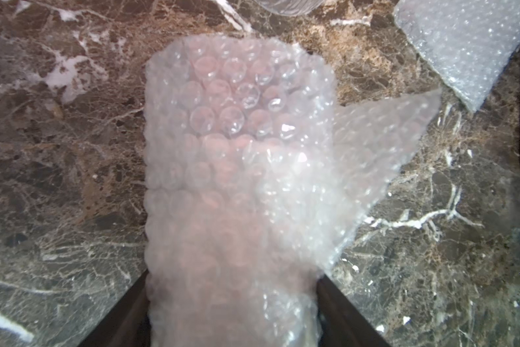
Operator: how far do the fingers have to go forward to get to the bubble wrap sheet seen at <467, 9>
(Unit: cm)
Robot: 18.5
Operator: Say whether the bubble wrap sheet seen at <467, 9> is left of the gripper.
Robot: No.
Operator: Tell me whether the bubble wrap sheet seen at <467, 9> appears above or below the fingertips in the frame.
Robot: Above.
